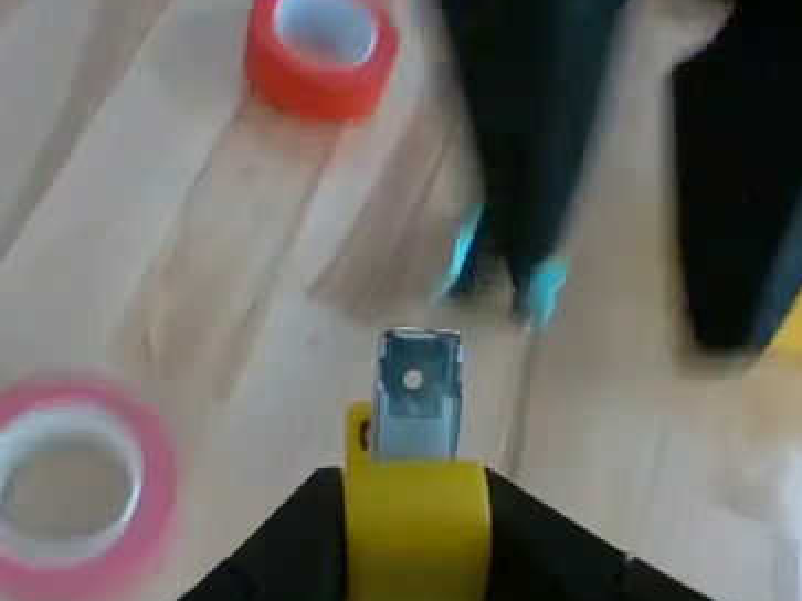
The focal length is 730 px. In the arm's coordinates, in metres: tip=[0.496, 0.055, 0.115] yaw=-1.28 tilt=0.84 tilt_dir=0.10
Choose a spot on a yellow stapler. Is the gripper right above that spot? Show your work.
Yellow stapler: at (416, 522)
Where the gripper would land: (420, 508)
Error right in the picture ~ -0.006 m
Error up in the picture ~ -0.007 m
Picture right, in the arm's axes = (cos(yaw), sin(yaw)) = (cos(-1.28), sin(-1.28)) = (0.287, -0.958)
Picture up, in the arm's axes = (-sin(yaw), cos(yaw)) = (0.958, 0.287)
Move = error right * picture right + error up * picture up = -0.006 * (0.287, -0.958) + (-0.007) * (0.958, 0.287) = (-0.008, 0.004) m
Target = tip + move = (0.496, 0.055) + (-0.008, 0.004) = (0.488, 0.059) m
Distance to move = sqrt((-0.008)**2 + 0.004**2) = 0.009 m
Lined up (within 0.02 m)? 0.009 < 0.02, so yes
